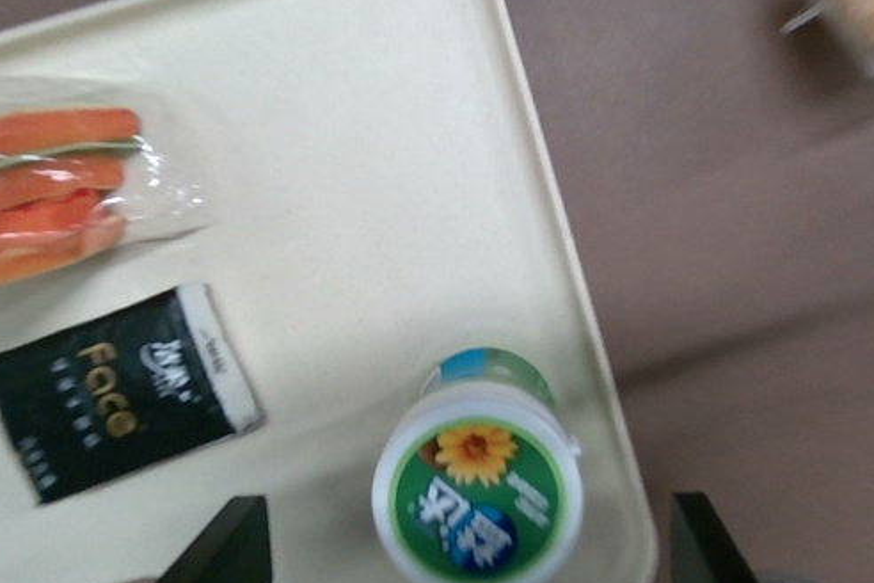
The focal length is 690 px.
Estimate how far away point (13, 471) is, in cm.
25.4
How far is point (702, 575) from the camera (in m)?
0.11
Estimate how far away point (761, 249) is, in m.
0.26
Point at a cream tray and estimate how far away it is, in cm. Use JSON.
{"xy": [352, 159], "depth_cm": 25.0}
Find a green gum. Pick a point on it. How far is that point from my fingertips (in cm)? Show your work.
Where the fingertips would meet: at (476, 501), depth: about 15.5 cm
Green gum: at (476, 493), depth: about 17.4 cm
Ahead = object depth - fingertip depth = 17.4 - 15.5 = 1.9 cm
Right of the fingertips: about -0.1 cm
Down from the fingertips: about 0.5 cm
Distance = sqrt(ahead^2 + right^2 + down^2) = sqrt(1.9^2 + (-0.1)^2 + 0.5^2) = 2.0 cm
